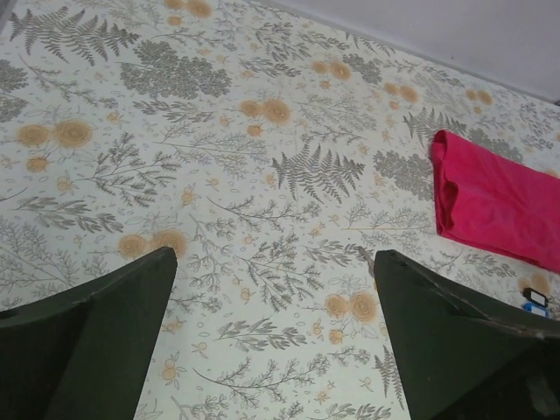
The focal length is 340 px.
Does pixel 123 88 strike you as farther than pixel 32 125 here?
Yes

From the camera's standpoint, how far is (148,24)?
507 millimetres

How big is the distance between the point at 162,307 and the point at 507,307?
0.12m

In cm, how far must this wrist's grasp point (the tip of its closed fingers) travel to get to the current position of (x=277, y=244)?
29.7

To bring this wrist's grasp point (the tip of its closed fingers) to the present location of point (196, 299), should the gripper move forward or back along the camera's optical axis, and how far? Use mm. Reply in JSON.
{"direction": "forward", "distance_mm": 238}

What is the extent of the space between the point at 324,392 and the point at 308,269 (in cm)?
14.7

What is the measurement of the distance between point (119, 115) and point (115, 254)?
0.610 ft

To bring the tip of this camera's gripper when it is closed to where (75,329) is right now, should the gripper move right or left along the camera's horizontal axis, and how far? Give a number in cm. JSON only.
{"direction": "left", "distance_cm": 4.4}

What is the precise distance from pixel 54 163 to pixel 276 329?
12.77 inches

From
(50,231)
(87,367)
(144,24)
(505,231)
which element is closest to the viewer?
(87,367)

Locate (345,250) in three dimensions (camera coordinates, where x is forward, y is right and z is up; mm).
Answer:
(476, 88, -50)

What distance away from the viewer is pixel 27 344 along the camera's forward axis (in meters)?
0.06

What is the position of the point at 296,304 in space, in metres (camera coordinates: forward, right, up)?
(0.424, 0.017, -0.112)

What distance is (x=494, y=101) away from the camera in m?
0.74

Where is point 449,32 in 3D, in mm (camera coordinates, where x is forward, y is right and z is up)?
(689, 343, 374)

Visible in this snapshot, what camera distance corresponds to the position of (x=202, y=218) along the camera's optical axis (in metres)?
0.42

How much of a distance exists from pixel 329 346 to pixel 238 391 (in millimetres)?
122

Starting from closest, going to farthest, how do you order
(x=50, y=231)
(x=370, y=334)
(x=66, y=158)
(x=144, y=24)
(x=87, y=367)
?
1. (x=87, y=367)
2. (x=50, y=231)
3. (x=66, y=158)
4. (x=370, y=334)
5. (x=144, y=24)

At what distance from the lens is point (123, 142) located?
0.43 meters

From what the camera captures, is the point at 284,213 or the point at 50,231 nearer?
the point at 50,231

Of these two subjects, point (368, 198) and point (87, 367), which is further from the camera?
point (368, 198)

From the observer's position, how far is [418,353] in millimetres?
107

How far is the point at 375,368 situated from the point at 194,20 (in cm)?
57.9

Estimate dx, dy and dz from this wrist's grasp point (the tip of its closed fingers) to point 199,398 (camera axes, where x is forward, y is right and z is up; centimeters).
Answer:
(20.3, -8.2, -17.3)

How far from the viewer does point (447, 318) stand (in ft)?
0.29

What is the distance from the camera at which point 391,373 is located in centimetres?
43.2

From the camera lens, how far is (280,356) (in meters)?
0.40
